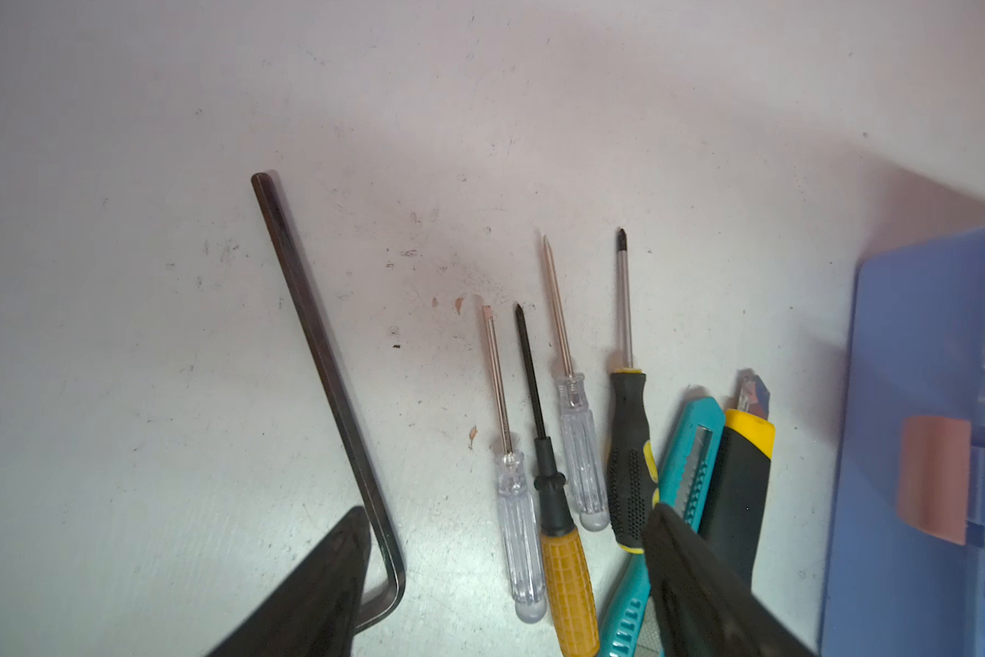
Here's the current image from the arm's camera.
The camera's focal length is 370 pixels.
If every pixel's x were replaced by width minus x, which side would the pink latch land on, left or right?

left

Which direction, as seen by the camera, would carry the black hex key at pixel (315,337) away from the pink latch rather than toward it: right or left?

left

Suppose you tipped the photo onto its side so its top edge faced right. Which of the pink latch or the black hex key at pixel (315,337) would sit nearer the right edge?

the black hex key

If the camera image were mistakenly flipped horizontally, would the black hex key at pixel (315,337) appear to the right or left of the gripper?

right

